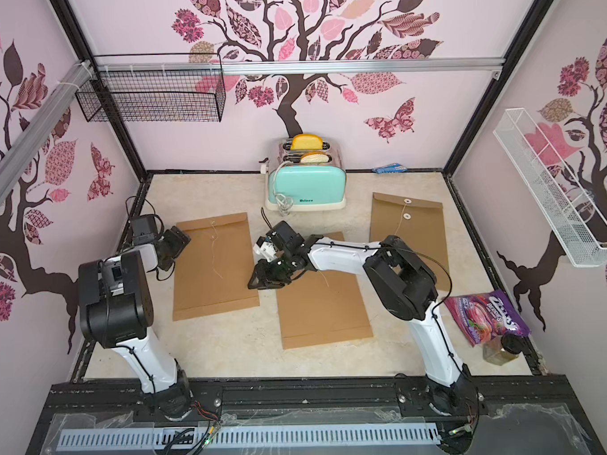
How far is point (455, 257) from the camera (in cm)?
100.0
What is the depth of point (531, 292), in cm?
88.6
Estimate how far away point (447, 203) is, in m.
1.142
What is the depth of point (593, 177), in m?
0.697
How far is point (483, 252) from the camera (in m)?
1.065
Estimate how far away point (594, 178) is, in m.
0.700
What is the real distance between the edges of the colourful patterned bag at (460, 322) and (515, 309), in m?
0.159
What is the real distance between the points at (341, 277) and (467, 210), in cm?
57.9
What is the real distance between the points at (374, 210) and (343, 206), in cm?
10.7
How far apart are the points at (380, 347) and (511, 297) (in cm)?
45.6
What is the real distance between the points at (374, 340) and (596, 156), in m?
0.650
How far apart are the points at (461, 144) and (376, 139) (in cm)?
29.6
